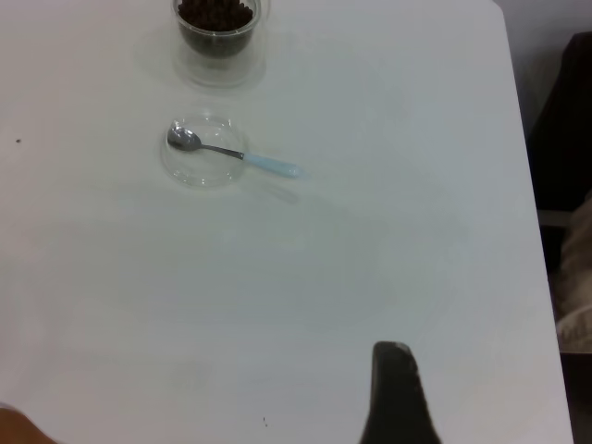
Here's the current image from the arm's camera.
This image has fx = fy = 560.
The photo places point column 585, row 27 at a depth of 82.7 centimetres.
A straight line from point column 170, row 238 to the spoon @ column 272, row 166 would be 12.5 centimetres long.
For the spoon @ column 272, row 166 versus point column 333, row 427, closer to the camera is point column 333, row 427.
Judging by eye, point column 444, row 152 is 58.9 centimetres from the camera.
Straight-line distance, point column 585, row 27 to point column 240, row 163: 59.7 centimetres.
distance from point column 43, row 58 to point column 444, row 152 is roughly 42.6 centimetres
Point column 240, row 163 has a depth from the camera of 55.3 centimetres.
